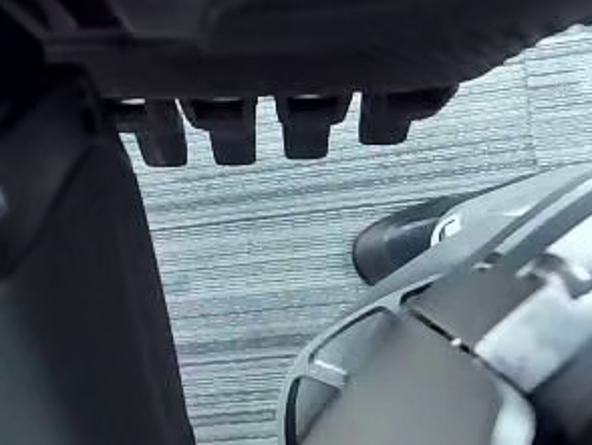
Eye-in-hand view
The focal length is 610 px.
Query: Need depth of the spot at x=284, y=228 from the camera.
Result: ~600 millimetres
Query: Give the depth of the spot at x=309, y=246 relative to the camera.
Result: ~597 millimetres
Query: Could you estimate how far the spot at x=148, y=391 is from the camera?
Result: ~69 millimetres
